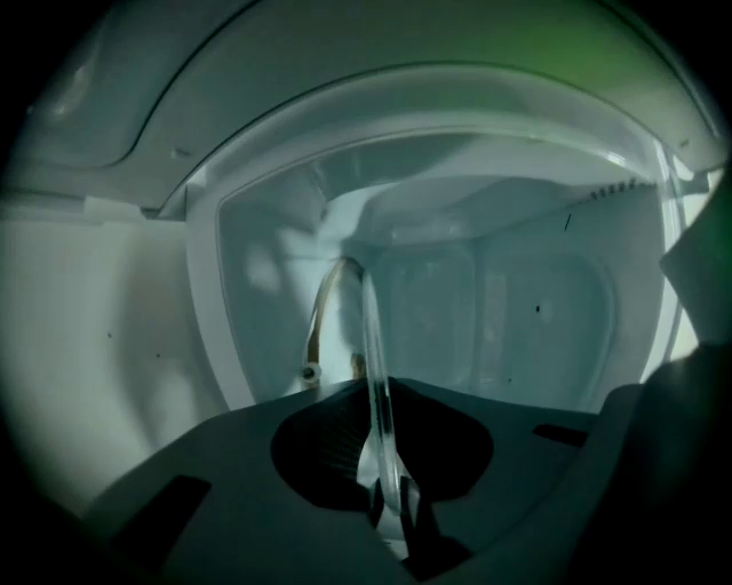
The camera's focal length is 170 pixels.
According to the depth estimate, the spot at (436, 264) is 10 in from the camera.
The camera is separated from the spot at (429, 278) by 10 in.
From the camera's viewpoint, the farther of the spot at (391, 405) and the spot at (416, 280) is the spot at (416, 280).
